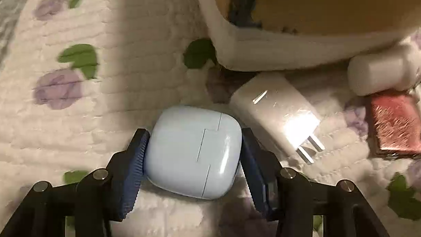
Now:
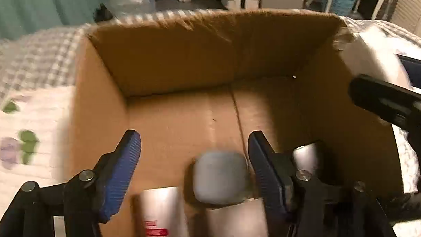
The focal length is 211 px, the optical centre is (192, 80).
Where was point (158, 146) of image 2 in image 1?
out of view
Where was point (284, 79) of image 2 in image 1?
out of view
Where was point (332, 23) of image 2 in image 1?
out of view
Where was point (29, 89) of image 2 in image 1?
out of view
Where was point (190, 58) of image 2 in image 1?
out of view
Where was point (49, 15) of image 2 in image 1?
out of view
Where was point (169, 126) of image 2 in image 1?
out of view
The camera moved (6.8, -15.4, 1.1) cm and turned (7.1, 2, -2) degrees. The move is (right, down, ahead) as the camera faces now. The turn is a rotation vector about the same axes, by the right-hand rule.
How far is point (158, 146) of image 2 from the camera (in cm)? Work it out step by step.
Match in image 1: out of view, so can't triangulate
Depth ≈ 20.1 cm
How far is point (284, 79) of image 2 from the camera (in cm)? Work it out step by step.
Match in image 1: out of view, so can't triangulate
Depth ≈ 23.8 cm
